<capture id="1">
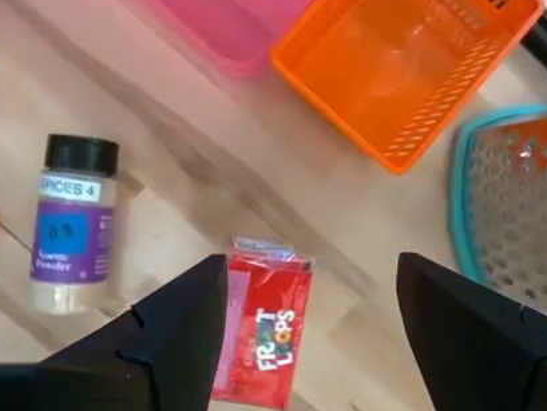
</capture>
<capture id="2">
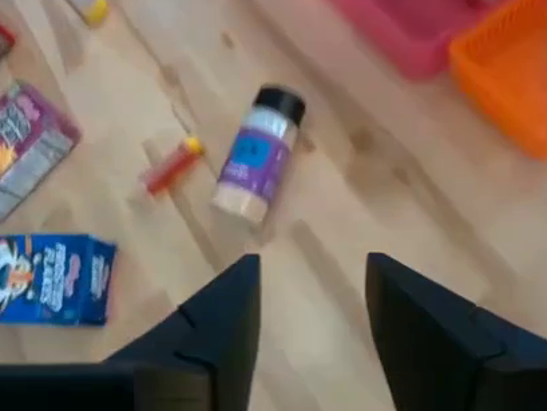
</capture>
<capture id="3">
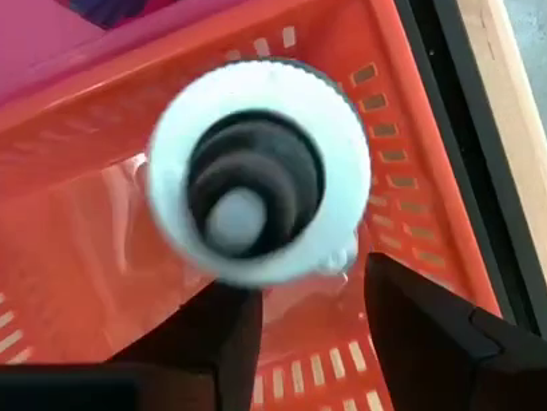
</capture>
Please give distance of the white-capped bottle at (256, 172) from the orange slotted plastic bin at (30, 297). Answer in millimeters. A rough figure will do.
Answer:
142 mm
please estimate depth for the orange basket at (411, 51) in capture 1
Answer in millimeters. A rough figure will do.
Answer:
326 mm
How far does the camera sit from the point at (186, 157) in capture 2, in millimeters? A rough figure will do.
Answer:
391 mm
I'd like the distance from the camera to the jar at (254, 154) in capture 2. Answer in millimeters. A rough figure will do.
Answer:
336 mm
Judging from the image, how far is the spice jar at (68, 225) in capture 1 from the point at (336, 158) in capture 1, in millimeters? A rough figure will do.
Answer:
187 mm
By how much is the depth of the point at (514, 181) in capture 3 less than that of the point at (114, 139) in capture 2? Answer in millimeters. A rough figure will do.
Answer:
298 mm
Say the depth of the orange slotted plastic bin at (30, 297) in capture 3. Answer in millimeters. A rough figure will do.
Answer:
154 mm
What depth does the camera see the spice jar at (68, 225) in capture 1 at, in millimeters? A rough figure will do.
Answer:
265 mm
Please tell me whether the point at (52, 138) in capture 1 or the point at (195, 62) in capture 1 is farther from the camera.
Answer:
The point at (195, 62) in capture 1
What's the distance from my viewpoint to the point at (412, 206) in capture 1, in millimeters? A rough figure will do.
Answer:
326 mm
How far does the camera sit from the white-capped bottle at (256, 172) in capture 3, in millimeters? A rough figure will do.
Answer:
46 mm
